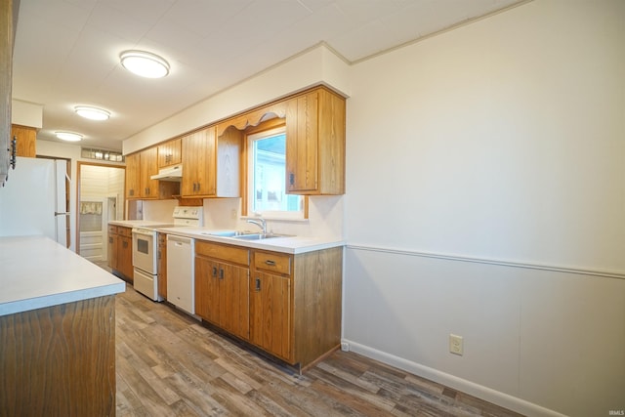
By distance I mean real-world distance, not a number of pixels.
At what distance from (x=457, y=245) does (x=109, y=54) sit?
313cm

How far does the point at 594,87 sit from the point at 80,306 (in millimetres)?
2553

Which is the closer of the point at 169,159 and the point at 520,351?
the point at 520,351

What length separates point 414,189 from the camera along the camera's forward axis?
2020 millimetres

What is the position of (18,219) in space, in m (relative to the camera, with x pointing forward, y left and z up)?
(2.74, 2.96, -0.11)

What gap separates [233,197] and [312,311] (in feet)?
6.06

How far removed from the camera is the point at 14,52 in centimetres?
221

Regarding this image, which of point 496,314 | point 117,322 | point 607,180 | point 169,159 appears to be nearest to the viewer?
point 607,180

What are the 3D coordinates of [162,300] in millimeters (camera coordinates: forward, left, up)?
(3396, 1868, -1144)

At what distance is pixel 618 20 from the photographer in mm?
1378

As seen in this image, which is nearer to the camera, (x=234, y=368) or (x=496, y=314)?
(x=496, y=314)

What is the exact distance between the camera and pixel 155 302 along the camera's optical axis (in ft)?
11.1

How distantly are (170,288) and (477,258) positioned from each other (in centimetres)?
305

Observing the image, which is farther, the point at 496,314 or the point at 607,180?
the point at 496,314

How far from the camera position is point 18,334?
0.86m

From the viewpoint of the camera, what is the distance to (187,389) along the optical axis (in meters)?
1.79

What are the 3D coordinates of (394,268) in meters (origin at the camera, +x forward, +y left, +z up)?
(2.11, -0.63, -0.46)

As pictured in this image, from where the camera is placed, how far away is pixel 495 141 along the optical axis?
1712 millimetres

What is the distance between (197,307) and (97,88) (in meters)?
2.58

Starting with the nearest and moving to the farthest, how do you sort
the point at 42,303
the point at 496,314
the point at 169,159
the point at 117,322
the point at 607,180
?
the point at 42,303
the point at 607,180
the point at 496,314
the point at 117,322
the point at 169,159

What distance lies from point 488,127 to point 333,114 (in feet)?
3.68

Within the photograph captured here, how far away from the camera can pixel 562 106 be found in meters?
1.52

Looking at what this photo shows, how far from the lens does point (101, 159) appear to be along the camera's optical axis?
5.77 metres
